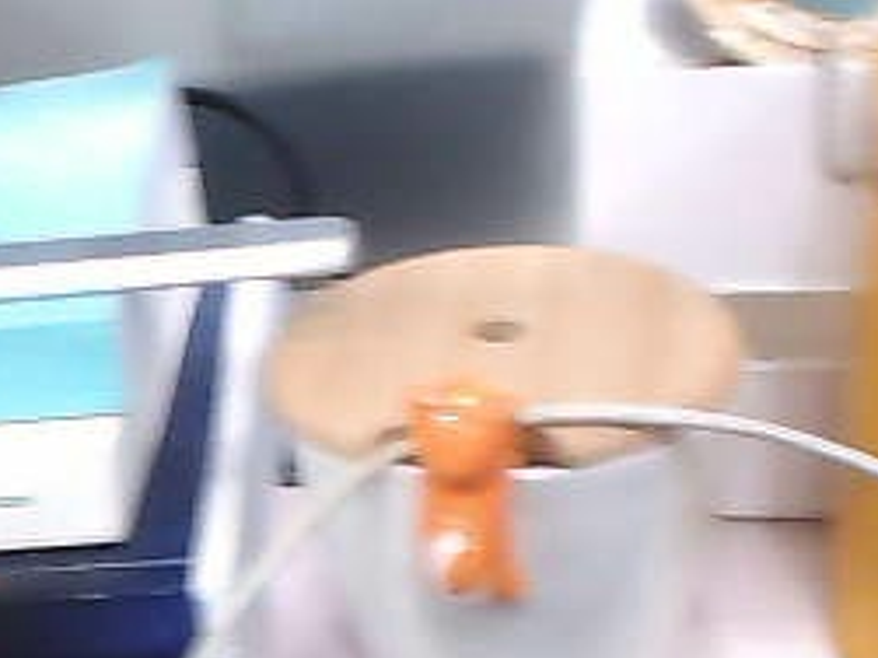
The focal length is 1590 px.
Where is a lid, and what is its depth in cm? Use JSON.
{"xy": [557, 323], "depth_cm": 34.9}
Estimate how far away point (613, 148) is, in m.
0.373
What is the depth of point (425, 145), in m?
0.555
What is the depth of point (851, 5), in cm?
35.5
